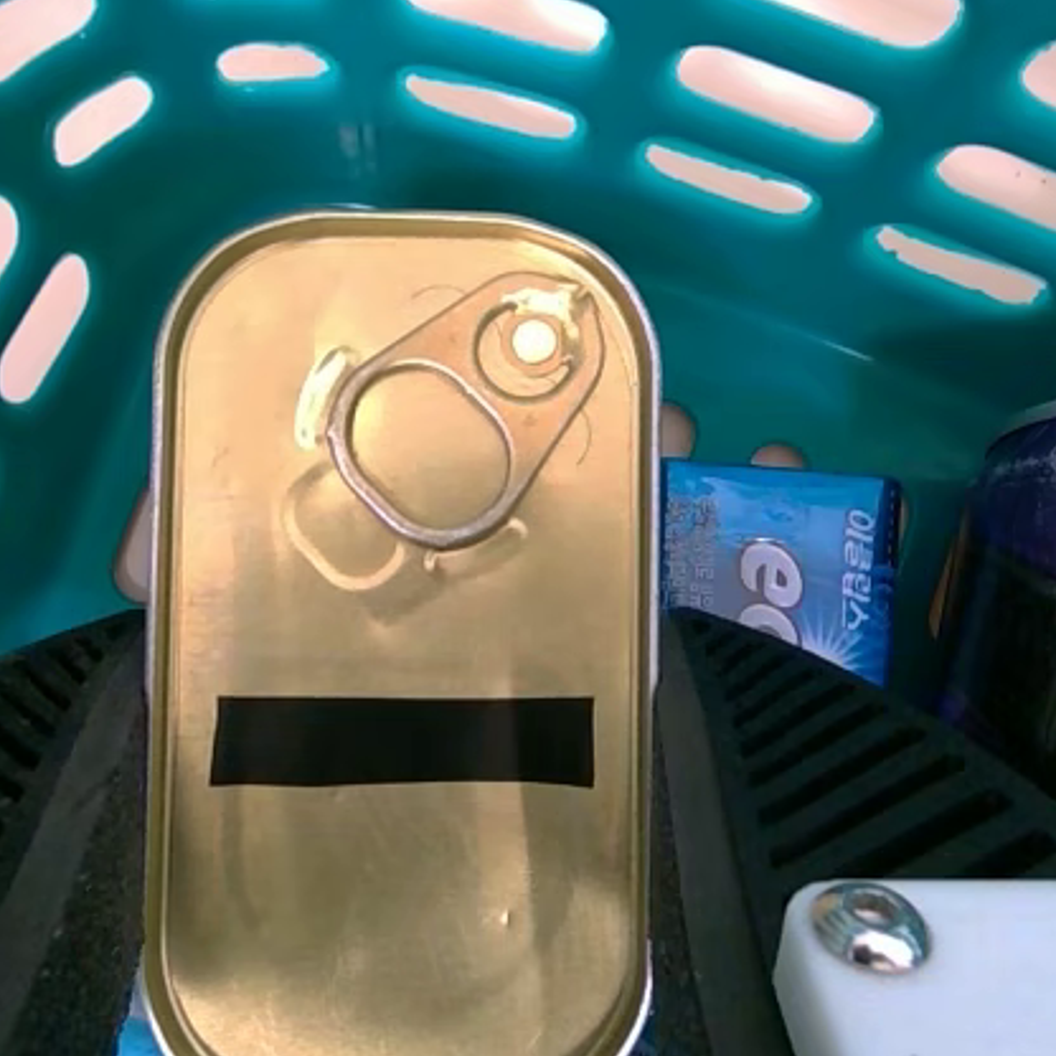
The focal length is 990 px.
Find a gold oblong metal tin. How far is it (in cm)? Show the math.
Pixel: (402, 937)
Opposite edges: (150, 667), (655, 676)
Size in the image = sqrt((655 - 150)**2 + (676 - 667)**2) = 505 px
Physical size ~ 5.8 cm
Distance from the camera = focal length * physical size / size in the image = 990 * 5.8 / 505 = 11.4 cm
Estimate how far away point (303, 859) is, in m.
0.11
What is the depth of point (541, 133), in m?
0.14
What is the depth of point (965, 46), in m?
0.10
